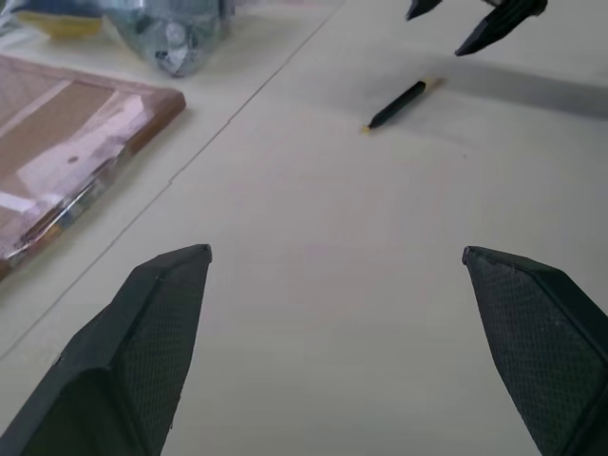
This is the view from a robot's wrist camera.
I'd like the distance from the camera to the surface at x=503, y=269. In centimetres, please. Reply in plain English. From the viewpoint of this photo, the surface at x=503, y=269 is 8 centimetres away.
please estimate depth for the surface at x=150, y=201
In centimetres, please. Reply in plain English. The camera is separated from the surface at x=150, y=201 by 28 centimetres.
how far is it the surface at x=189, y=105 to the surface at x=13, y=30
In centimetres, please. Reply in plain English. The Euclidean distance from the surface at x=189, y=105 to the surface at x=13, y=30 measures 26 centimetres.
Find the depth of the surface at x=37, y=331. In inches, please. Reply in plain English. The estimated depth of the surface at x=37, y=331 from the camera is 9 inches.
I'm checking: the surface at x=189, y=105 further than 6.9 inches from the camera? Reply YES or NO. YES
